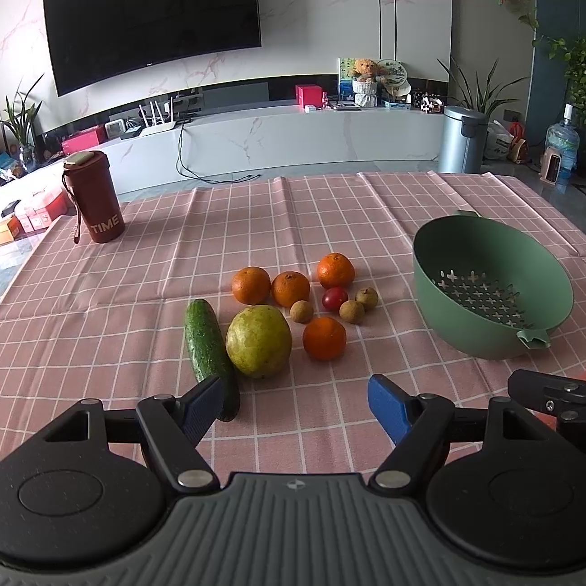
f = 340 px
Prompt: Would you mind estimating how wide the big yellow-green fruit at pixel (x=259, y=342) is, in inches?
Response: around 2 inches

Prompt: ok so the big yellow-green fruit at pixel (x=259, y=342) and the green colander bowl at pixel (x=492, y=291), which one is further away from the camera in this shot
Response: the green colander bowl

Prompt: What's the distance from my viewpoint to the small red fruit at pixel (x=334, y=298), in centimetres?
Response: around 37 centimetres

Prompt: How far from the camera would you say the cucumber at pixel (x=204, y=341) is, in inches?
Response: around 12 inches

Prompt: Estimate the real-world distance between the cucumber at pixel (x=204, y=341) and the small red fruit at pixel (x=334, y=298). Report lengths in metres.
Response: around 0.15 metres

